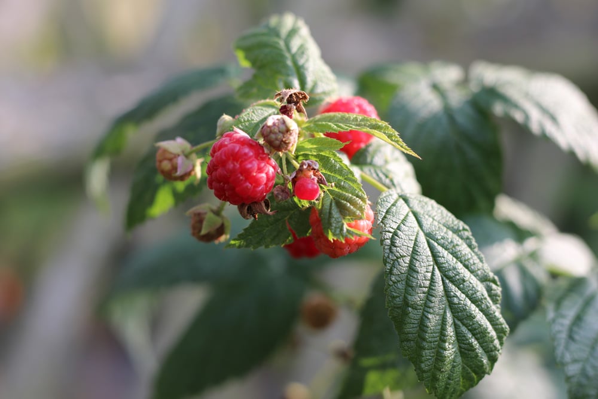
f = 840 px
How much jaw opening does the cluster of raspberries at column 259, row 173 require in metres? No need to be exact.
Around 0.06 meters.
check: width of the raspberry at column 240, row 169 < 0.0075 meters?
No.
